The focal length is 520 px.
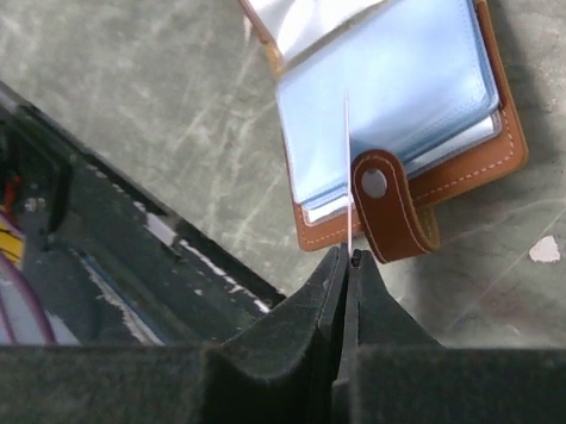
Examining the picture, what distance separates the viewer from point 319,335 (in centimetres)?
8.4

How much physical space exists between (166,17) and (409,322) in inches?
10.73

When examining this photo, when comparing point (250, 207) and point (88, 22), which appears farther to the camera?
point (88, 22)

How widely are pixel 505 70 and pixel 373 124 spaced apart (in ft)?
0.16

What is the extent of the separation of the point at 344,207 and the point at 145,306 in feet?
0.59

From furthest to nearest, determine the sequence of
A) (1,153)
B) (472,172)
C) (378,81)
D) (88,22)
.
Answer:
1. (1,153)
2. (88,22)
3. (378,81)
4. (472,172)

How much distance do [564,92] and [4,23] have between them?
19.22 inches

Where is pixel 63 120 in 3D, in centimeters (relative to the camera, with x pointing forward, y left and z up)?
(41.0, 15.9, 6.8)

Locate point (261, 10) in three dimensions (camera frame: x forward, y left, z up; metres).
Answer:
(0.231, 0.009, 0.090)

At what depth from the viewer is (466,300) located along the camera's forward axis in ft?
0.59

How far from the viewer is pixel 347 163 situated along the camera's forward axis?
0.19 meters

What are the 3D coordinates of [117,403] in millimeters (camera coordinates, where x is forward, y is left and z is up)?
(34, 10, -12)

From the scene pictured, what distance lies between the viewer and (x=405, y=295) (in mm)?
197

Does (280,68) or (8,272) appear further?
(8,272)

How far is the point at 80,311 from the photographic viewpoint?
384 millimetres

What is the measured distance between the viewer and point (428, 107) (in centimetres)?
15.9

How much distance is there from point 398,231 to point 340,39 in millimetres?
90

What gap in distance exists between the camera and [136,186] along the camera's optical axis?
0.34 meters

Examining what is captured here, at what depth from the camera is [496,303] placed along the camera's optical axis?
171 mm

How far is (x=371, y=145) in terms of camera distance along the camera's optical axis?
0.18 meters

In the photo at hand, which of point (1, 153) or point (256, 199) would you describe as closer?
point (256, 199)

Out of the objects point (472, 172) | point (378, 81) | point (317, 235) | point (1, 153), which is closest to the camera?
point (472, 172)

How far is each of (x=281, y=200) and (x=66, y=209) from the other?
0.725 ft
